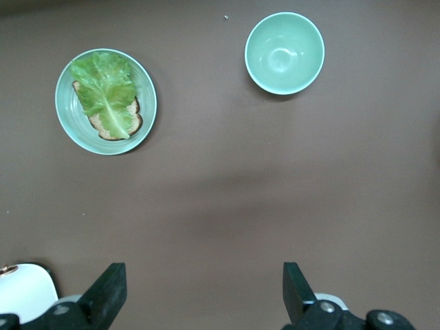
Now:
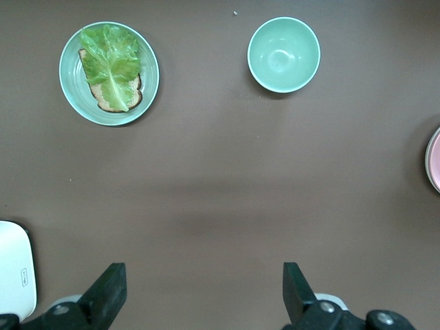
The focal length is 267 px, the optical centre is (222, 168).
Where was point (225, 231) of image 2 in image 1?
[248, 246]
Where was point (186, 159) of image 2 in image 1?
[197, 177]
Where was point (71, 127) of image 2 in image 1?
[77, 161]
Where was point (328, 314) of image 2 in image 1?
on the gripper
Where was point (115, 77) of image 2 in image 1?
[111, 104]
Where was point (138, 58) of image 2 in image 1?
[132, 81]
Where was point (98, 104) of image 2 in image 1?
[99, 134]
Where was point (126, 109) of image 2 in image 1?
[127, 136]
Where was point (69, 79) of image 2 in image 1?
[67, 113]
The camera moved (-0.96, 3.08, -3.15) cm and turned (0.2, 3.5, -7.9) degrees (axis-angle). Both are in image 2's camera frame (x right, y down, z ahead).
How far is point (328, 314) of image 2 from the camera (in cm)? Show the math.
Match in image 1: it moves with the camera, so can't triangulate
Estimated depth ≈ 9.8 cm
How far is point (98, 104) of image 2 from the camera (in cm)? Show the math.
Match in image 1: (99, 134)
Lens distortion: small
Without the rotation = (99, 134) rotated by (-0.2, -3.5, 7.9) degrees = (85, 116)
Disparity in x = 85 - 98 = -13 px
Pixels from centre = 85 - 222 = -137 px
Depth = (focal length × move right - pixels from centre × move ahead) / disparity = (267 × (-0.96) - (-137) × (-3.15)) / (-13) = (-256.32 - 431.55) / (-13) = -687.87 / (-13) = 52.9 cm
